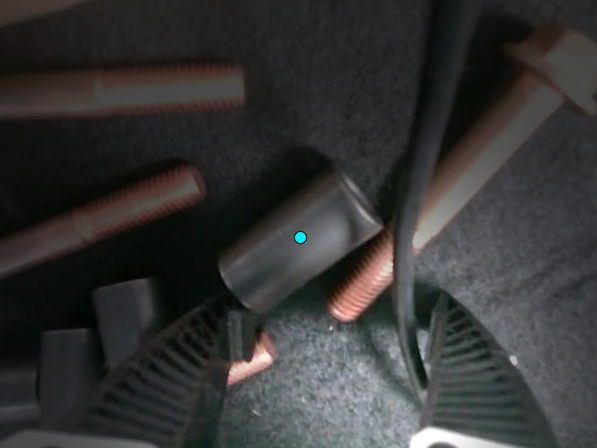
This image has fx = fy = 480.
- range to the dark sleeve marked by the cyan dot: 11.3 centimeters
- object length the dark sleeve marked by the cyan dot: 4.0 centimeters
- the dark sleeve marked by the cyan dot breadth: 1.9 centimeters
